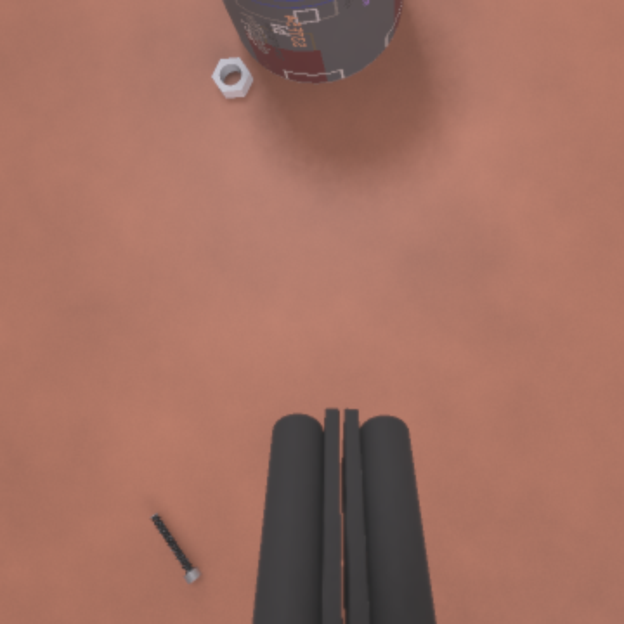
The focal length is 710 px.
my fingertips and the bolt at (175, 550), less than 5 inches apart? nope
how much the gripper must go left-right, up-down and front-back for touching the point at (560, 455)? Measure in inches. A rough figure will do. It's 3 inches to the right, 5 inches down and 5 inches forward.
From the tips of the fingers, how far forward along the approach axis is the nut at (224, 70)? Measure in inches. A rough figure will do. Looks like 8 inches.
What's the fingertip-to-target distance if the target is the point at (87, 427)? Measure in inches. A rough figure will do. 8 inches away.
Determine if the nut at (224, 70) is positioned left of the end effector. yep
